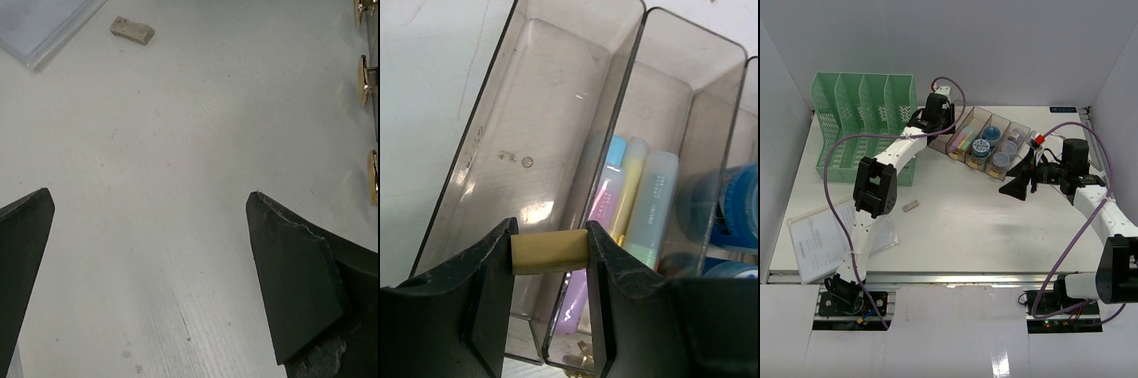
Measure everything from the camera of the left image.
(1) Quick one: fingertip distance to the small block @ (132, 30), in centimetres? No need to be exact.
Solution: 33
